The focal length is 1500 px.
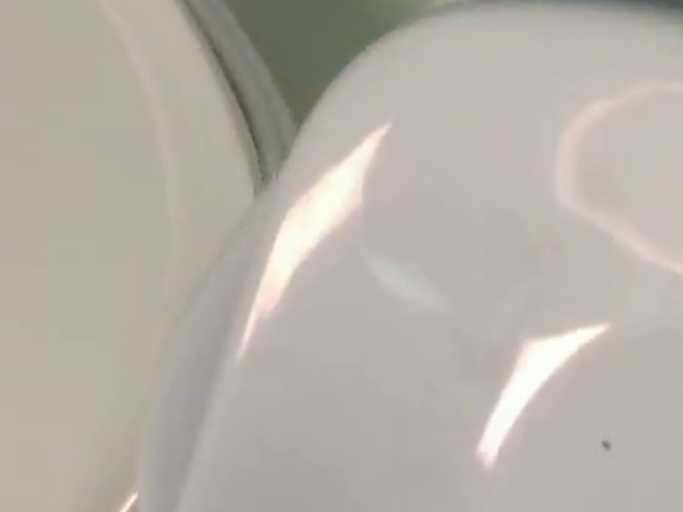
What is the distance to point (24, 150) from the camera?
0.400 metres

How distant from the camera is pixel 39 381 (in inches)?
15.21

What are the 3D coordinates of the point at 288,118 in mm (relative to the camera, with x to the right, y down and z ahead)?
(-12, -32, 358)

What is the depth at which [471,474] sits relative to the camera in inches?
6.83

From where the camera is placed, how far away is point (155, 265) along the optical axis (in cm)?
36.5

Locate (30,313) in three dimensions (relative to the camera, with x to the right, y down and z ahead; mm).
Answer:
(-77, 14, 392)

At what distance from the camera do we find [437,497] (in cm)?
17.6

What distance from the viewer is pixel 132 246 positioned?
0.372 meters

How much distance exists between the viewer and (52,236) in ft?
1.281

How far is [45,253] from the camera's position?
1.285ft

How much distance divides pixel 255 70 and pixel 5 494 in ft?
0.401
